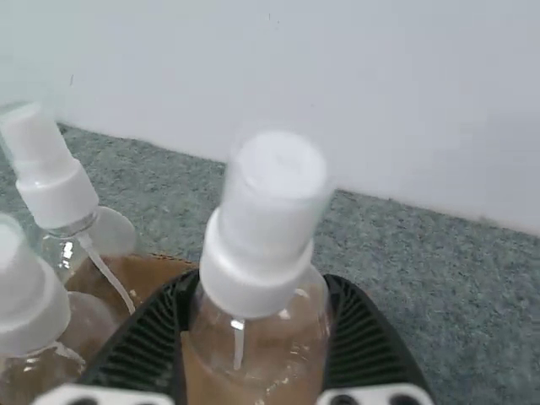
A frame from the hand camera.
Where along the depth axis is point 159,180, counting from the camera? No need to be exact. Say it as you would aloud. -> Thirteen inches
distance from camera to point 275,61? No need to be exact. Say it as you would aloud. -> Eleven inches
Which of point 92,171 and point 424,18 is at the front, depth-wise? -> Point 424,18
In three-dimensional space, how far apart are point 424,18 and point 92,171? No need to be exact. Say it as you would aloud. -> Eleven inches
how far is it point 275,61 to point 144,310
No need to be exact. Say it as you would aloud. -> Nine inches
Please report the distance between the lens and point 232,132. No need to be exact. Say it as you would aloud. -> Thirteen inches
Checking: how far is point 144,310 from my camera right now? No need to be exact. Say it as you would aloud. -> Four inches
How far are point 159,180 and point 409,99 from each other? No need to be exact. Say it as you would aloud. -> Eight inches
